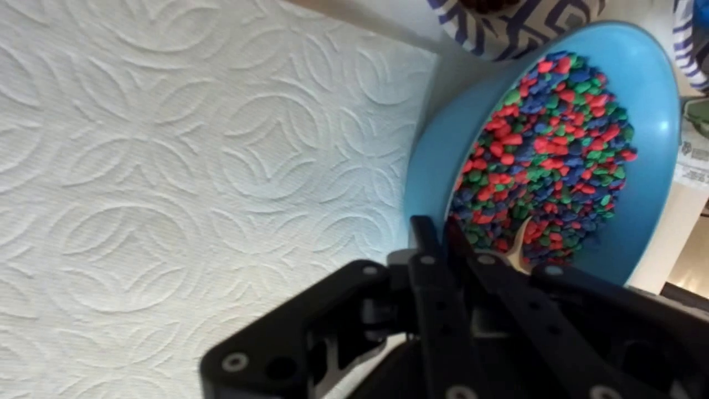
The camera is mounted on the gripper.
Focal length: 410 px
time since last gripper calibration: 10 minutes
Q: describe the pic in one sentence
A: A black gripper reaches toward a blue bowl of red, green and blue pebbles, with an embossed white paper towel beside it and patterned containers at the top edge.
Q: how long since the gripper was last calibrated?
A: The gripper was last calibrated 10 minutes ago.
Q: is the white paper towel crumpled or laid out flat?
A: The paper towel is laid out flat.
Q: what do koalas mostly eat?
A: Koalas mostly eat eucalyptus leaves.
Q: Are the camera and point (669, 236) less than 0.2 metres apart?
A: no
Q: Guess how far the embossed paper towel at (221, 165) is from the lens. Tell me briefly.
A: Estimated at 0.170 metres.
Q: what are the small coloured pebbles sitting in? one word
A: Bowl
